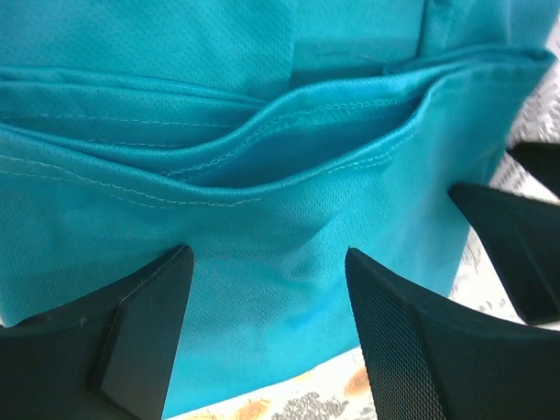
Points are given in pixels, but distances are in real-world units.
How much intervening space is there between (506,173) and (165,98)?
0.226 m

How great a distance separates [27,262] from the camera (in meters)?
0.115

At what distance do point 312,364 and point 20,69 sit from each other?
20.0 cm

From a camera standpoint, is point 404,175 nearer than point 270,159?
No

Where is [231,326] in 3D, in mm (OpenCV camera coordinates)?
(-23, 55, 169)

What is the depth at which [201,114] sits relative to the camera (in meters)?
0.121

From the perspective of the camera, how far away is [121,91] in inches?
4.21

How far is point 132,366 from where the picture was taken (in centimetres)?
8.8

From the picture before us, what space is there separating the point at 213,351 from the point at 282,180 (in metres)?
0.091

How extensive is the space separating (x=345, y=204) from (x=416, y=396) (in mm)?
94

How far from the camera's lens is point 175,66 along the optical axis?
111 millimetres

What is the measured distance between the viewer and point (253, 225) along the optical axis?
0.486 ft

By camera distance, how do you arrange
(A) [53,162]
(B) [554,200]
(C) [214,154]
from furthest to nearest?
(B) [554,200], (C) [214,154], (A) [53,162]

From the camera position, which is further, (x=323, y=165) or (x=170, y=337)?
(x=323, y=165)

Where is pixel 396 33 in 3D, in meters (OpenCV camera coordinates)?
(0.046, -0.069, 0.142)

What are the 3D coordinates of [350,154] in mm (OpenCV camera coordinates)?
(29, -23, 147)

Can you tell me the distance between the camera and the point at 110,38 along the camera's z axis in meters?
0.100

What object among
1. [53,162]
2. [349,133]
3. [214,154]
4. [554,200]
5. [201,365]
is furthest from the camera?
[554,200]

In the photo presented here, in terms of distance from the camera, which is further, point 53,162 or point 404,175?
point 404,175

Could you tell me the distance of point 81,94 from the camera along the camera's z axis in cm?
10.3

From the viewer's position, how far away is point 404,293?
94mm

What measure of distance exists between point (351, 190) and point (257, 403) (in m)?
0.167

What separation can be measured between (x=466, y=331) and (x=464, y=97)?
13.6 cm
